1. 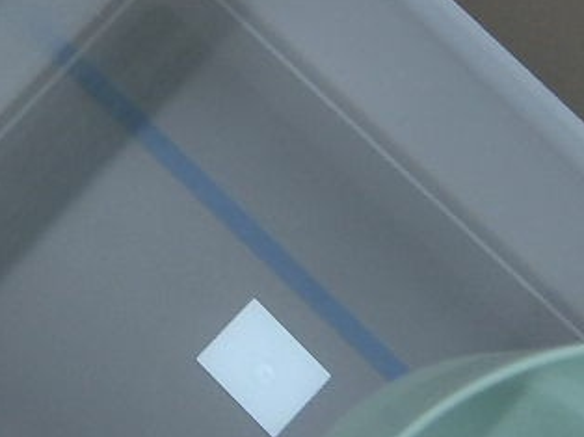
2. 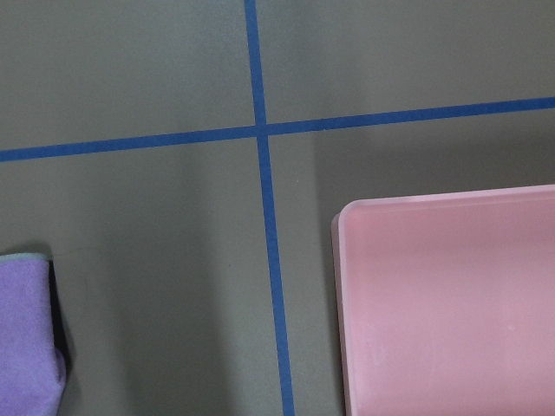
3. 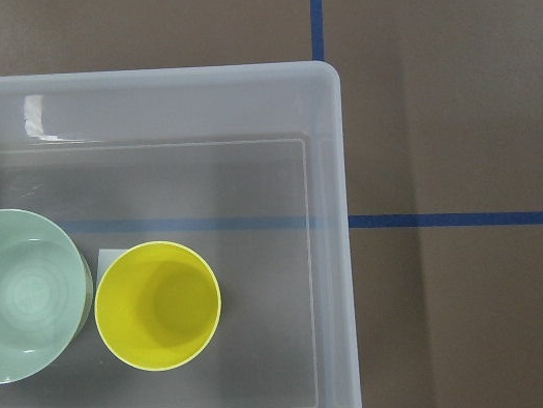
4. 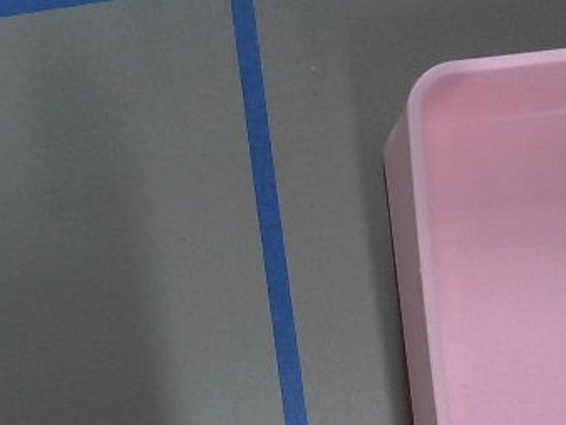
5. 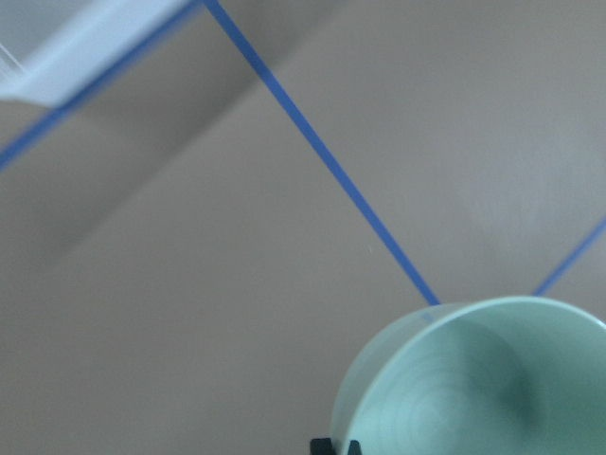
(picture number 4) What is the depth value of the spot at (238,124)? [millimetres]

About 353 mm from the camera.

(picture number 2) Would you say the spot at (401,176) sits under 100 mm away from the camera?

No.

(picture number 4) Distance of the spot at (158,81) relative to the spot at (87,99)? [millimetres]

The distance is about 34 mm.

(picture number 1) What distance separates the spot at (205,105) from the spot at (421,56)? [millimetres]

I'd say 95 mm.

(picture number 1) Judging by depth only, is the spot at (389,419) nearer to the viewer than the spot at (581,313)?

Yes.

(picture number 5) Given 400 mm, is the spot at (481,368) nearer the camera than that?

Yes.

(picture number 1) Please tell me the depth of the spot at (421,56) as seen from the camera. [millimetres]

Maybe 312 mm.

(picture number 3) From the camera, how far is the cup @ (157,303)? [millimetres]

Somewhere near 366 mm.

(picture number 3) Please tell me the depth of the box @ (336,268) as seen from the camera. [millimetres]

Estimated at 298 mm.

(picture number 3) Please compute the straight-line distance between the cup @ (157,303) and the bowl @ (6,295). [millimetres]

121 mm

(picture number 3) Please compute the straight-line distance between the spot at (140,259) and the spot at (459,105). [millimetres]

About 280 mm apart.

